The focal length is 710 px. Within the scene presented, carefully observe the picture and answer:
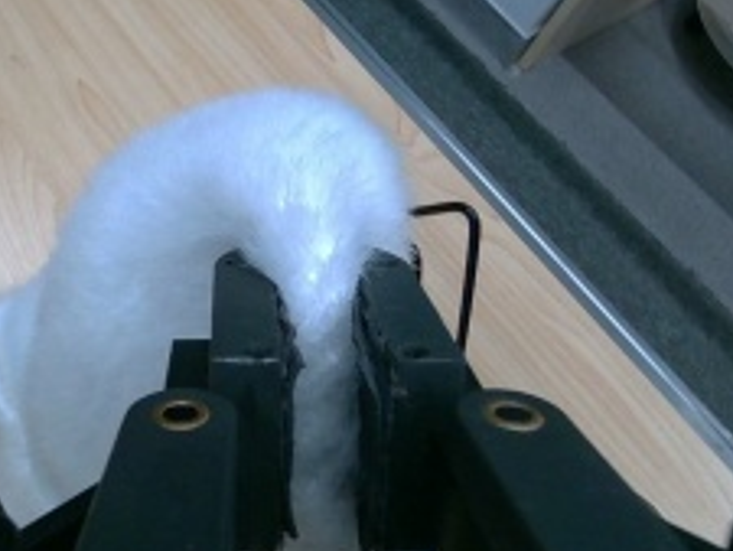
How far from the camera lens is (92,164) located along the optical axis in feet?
1.24

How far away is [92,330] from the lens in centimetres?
15.5

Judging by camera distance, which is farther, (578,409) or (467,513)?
(578,409)

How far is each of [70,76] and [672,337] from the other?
3.845 ft

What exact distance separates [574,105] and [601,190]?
0.21m

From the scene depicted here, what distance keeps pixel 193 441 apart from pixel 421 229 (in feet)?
1.25

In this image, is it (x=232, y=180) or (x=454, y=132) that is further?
(x=454, y=132)

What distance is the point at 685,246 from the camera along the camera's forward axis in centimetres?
144.0

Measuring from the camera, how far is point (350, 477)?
94mm

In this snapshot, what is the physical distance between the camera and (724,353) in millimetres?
1343

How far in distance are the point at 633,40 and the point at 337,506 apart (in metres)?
1.81

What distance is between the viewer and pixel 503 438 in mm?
70

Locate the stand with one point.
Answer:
(474, 255)

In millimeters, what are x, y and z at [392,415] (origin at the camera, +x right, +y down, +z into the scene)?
(2, 15, 80)

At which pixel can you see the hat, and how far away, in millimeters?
[210,223], 130 millimeters

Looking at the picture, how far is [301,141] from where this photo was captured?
0.431ft

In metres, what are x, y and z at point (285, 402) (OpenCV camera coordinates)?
(-0.010, 0.015, 0.083)

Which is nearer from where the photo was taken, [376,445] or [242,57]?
[376,445]

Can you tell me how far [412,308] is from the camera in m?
0.09
